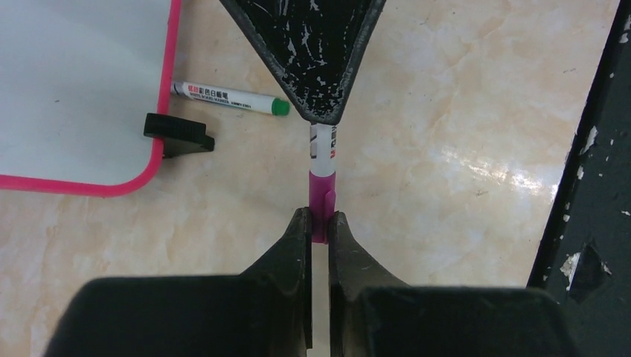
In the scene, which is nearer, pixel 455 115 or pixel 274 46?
pixel 274 46

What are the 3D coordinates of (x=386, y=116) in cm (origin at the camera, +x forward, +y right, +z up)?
(18.2, 3.7, 3.5)

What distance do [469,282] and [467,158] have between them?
6.2 centimetres

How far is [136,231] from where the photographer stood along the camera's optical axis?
0.197 metres

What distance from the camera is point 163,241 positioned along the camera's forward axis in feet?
0.628

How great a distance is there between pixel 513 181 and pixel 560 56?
75mm

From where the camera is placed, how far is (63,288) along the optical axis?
198mm

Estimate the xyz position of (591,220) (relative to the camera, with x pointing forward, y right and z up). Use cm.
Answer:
(14.7, 12.6, -1.9)

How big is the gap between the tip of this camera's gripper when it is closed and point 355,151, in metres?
0.051

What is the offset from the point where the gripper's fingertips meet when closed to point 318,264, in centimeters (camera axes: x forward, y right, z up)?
(1.9, -0.1, -2.6)

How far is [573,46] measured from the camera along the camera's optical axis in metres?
0.170

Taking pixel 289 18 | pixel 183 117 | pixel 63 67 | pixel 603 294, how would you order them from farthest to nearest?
pixel 183 117, pixel 63 67, pixel 603 294, pixel 289 18

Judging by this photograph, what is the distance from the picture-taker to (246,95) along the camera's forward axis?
7.59 inches

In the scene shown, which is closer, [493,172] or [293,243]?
[293,243]

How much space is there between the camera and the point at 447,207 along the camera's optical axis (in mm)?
163

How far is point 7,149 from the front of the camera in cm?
14.4

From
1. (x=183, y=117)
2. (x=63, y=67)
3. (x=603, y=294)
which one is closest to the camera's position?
(x=603, y=294)

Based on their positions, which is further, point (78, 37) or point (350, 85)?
point (78, 37)

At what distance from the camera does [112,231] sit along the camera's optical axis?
20.0 cm

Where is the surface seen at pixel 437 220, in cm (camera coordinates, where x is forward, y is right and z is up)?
(16.2, 5.9, -2.1)

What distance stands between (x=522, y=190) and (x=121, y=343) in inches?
6.86

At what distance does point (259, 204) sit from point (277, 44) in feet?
0.368

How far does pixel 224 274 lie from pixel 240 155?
70 mm

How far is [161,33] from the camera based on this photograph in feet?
0.645

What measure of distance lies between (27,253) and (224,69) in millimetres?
178

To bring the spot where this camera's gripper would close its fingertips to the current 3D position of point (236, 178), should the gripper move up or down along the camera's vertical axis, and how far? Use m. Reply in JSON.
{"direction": "up", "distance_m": 0.020}

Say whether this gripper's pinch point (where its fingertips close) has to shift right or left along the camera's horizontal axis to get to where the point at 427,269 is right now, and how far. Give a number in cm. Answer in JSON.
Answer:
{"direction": "right", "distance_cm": 5.2}
